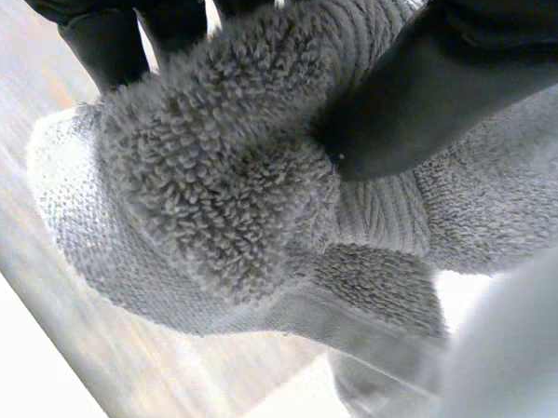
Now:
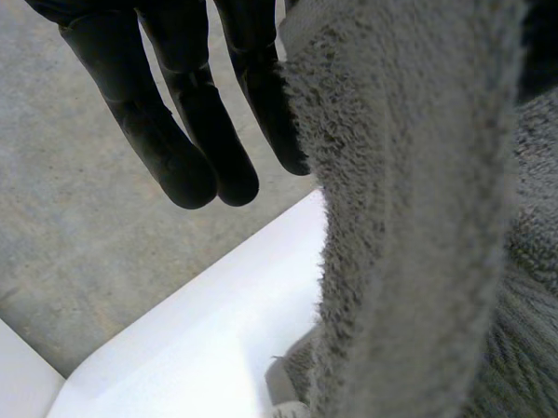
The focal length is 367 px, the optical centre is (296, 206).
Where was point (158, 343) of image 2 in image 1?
out of view
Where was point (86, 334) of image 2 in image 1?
out of view
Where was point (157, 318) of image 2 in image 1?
out of view
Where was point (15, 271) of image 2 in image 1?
[136, 392]
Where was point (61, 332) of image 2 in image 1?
out of view
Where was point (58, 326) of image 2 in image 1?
out of view
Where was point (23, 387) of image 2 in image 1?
out of view
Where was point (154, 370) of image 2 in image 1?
out of view
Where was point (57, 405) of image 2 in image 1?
out of view
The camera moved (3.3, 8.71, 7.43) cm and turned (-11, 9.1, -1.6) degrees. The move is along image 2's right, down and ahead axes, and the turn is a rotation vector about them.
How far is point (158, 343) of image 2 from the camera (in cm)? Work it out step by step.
Match in image 1: out of view, so can't triangulate
Depth ~ 41.3 cm
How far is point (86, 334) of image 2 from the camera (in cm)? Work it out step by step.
Match in image 1: out of view, so can't triangulate
Depth ~ 52.9 cm
